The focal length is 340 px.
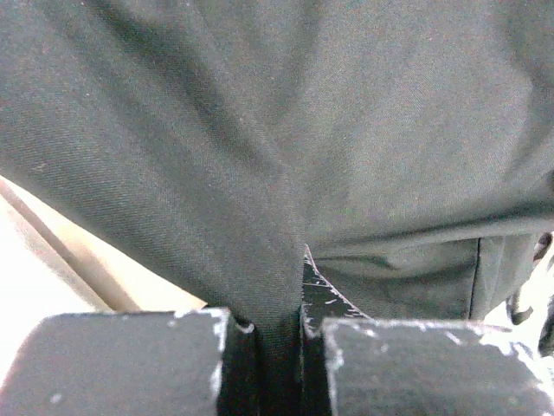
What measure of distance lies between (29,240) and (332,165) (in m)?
0.139

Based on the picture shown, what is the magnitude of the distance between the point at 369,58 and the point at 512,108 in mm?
86

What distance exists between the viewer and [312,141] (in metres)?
0.159

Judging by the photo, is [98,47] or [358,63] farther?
[358,63]

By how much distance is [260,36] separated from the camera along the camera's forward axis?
15.1 cm

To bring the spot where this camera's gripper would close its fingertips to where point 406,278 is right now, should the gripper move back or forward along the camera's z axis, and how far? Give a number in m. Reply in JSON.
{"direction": "forward", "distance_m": 0.033}

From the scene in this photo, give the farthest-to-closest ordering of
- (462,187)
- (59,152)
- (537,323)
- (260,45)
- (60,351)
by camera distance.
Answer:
(537,323)
(462,187)
(260,45)
(59,152)
(60,351)

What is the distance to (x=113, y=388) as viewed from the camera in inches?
1.17

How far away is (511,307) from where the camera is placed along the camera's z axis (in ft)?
0.834

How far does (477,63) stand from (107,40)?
17.8cm

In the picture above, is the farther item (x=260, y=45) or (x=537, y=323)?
(x=537, y=323)

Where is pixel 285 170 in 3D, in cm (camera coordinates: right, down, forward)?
(0.2, -1.7, 14.9)

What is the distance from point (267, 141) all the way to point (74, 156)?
0.073 metres

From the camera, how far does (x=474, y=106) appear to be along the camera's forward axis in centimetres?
17.8

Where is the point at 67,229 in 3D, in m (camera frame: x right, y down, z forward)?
(-0.096, 0.009, 0.151)

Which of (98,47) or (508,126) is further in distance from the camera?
(508,126)

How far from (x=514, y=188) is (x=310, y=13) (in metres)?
0.143

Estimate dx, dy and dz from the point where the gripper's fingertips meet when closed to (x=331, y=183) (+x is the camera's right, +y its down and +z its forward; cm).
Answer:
(2.3, -3.1, 1.3)

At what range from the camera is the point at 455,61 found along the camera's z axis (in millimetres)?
174

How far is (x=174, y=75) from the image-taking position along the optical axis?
0.456 feet

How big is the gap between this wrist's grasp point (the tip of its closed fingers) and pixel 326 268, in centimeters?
3.3

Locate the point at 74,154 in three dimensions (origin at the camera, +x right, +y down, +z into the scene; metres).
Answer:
(-0.069, -0.018, 0.112)

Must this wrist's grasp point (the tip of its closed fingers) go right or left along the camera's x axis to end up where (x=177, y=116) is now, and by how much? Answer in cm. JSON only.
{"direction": "left", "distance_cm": 4.3}

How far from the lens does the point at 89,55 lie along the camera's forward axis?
12.8 cm

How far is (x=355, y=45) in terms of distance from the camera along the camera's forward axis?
16.0cm

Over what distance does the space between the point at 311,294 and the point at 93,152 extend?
0.280 feet

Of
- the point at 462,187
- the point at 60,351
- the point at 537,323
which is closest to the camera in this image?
the point at 60,351
